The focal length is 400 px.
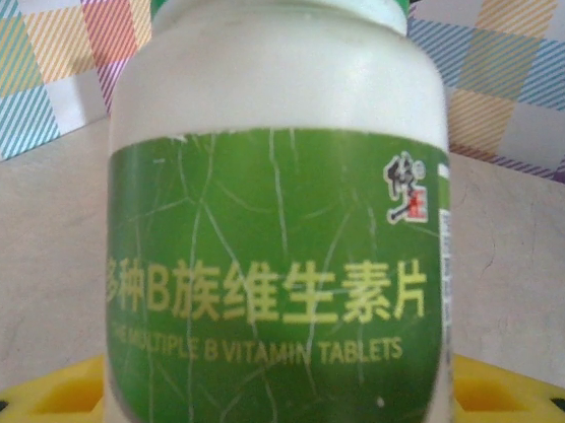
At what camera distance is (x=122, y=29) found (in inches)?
24.48

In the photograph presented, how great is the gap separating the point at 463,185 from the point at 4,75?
2.007 ft

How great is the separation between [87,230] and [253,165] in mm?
424

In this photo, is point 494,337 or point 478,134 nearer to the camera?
point 494,337

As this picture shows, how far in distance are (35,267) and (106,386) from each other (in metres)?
0.380

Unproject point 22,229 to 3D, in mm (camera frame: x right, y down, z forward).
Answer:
(-277, 19, 416)

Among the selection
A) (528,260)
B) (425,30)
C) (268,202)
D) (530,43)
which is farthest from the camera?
(425,30)

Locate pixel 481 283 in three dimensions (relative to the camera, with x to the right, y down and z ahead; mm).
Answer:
(194, 71, 392)

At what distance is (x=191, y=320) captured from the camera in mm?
52

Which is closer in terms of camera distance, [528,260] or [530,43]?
[528,260]

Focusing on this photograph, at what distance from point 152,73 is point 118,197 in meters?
0.019

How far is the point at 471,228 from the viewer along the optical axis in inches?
18.15

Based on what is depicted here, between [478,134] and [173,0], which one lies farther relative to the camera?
[478,134]

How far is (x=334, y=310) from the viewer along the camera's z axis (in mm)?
51

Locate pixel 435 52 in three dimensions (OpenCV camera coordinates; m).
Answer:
(0.233, -0.243, 0.607)

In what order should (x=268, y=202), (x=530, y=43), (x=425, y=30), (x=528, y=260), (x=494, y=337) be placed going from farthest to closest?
1. (x=425, y=30)
2. (x=530, y=43)
3. (x=528, y=260)
4. (x=494, y=337)
5. (x=268, y=202)

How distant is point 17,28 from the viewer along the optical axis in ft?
1.598

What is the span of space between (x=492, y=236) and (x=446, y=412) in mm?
447

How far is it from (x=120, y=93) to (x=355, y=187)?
39mm

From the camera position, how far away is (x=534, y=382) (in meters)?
0.067

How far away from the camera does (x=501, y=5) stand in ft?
1.763

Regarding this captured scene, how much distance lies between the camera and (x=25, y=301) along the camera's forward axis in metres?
0.342

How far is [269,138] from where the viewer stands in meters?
0.052
